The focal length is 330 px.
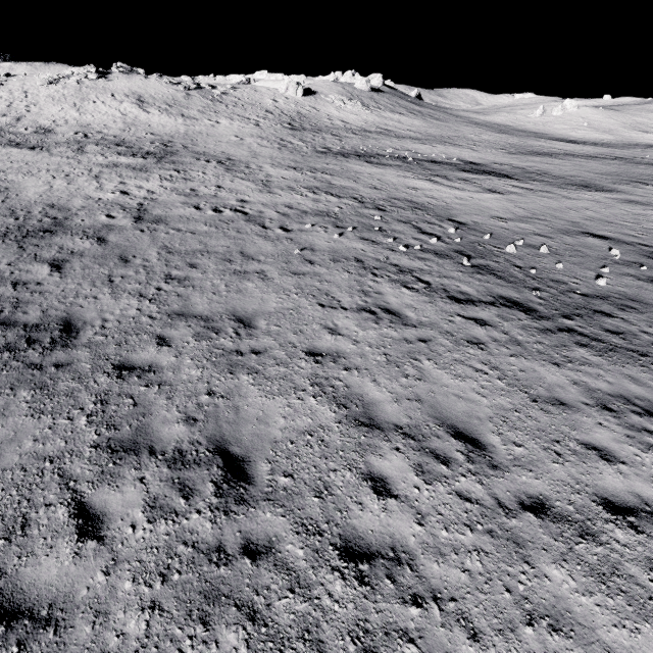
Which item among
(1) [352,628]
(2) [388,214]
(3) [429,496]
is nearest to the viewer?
(1) [352,628]

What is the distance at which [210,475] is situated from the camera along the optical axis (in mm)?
5117

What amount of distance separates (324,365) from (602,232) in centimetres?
1729

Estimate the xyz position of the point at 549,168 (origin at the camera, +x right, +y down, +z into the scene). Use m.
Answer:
(21.04, -14.88, 30.81)

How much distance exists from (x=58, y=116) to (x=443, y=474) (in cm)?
4803

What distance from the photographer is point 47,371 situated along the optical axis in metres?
6.77

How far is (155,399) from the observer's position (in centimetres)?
632

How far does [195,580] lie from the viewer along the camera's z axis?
4.02 m

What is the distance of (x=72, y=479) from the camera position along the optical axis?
16.3ft

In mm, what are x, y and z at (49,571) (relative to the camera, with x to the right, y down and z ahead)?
(-3397, 3009, 4004)

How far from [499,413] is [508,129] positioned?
78948 mm

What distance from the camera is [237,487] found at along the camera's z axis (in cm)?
500

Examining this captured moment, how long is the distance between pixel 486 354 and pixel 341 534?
5.43 meters

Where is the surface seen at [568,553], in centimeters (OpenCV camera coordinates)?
(332, 311, 447)

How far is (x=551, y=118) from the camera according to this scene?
7538 cm

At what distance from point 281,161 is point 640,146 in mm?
66088

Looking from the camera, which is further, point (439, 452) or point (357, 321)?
point (357, 321)

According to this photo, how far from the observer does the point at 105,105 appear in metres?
38.5

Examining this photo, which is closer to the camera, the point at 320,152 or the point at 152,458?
the point at 152,458

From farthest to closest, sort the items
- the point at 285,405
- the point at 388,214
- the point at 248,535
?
the point at 388,214 > the point at 285,405 > the point at 248,535

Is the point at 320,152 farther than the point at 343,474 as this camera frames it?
Yes

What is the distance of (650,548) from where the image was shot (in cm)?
456

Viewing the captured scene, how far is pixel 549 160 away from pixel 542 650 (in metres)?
43.3
